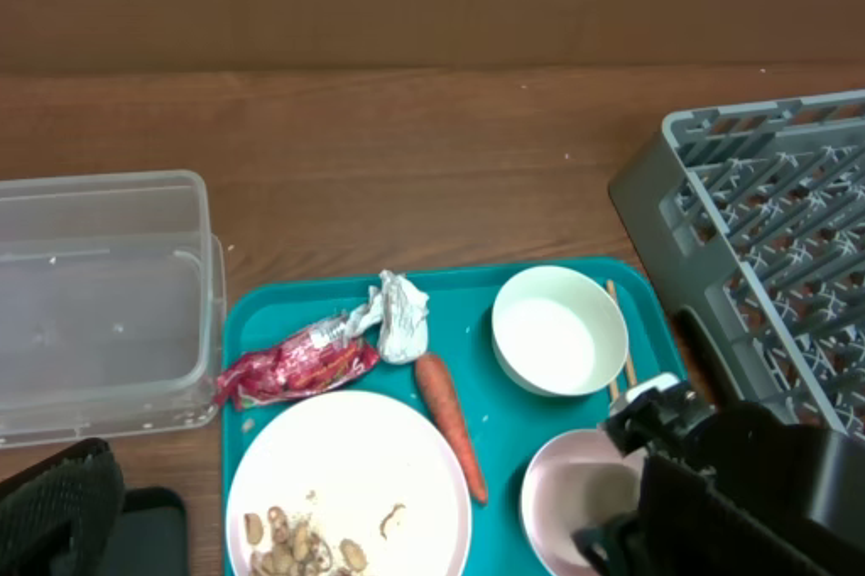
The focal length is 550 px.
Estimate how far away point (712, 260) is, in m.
0.483
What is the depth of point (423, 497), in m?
0.438
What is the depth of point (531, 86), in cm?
67.7
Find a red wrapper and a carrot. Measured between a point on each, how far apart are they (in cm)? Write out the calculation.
Red wrapper: pixel (318, 360), depth ≈ 47.2 cm
Carrot: pixel (431, 372), depth ≈ 46.8 cm
Offset in the image plane ≈ 9.7 cm
Depth offset = 47.2 − 46.8 = 0.4 cm
Straight-line distance = √(offset in the image plane² + depth offset²) = √(9.7² + 0.4²) = 9.7 cm
